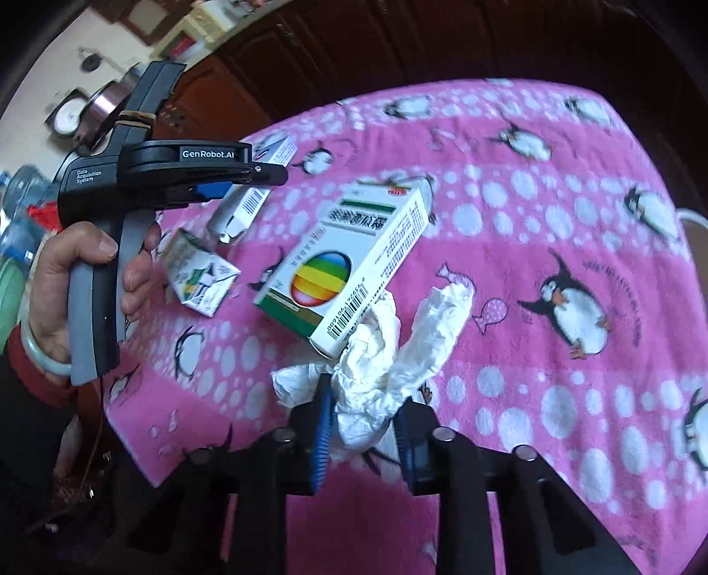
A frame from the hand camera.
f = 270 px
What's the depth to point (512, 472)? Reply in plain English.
In camera coordinates, point (512, 472) has a depth of 0.060 m.
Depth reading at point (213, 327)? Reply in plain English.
The camera sees point (213, 327) at a depth of 0.213 m.
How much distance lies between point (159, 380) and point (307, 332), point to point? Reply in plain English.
The segment joining point (159, 380) and point (307, 332) has a length of 0.199 m.
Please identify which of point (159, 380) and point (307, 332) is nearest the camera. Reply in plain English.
Out of point (159, 380) and point (307, 332), closest to the camera is point (307, 332).
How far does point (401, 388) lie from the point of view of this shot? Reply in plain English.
Along the camera's viewing axis, point (401, 388) is 0.100 m out.
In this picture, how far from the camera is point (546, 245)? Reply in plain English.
The scene depth at point (546, 245) is 0.124 m.
